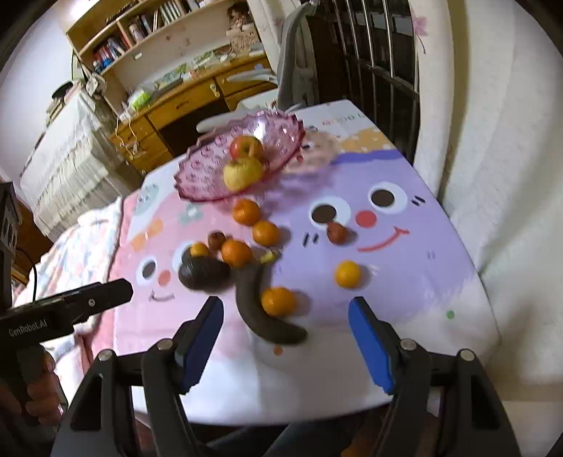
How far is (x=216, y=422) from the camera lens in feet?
0.688

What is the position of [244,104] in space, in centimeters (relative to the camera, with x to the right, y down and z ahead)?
(-18.6, -62.8, 99.0)

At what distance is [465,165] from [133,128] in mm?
1609

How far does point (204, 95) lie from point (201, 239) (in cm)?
110.8

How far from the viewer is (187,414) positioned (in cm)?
22.2

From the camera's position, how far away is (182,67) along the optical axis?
127.2cm

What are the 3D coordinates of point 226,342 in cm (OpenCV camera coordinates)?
(-7.8, 15.9, 27.6)

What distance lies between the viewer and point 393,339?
73 millimetres

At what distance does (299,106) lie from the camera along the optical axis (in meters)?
0.680

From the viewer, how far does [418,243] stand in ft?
0.901

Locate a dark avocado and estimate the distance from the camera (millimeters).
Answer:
(203, 272), 298 millimeters

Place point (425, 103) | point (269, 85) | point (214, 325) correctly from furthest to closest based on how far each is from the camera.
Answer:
point (269, 85)
point (425, 103)
point (214, 325)

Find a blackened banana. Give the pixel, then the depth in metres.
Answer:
[260,312], 0.263 metres

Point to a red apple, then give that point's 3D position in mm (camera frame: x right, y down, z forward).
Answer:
[245, 146], at (-73, -165, 425)

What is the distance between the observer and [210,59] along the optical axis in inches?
45.55

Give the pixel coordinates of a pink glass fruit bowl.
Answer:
(198, 172)

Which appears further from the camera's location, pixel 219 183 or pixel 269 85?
pixel 269 85

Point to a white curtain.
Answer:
(503, 154)

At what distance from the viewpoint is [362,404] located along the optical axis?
7.35 inches

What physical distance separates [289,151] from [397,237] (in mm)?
247

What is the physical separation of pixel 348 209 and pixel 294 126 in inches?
7.84

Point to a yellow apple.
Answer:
[241,172]

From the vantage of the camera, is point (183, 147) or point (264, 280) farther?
point (183, 147)
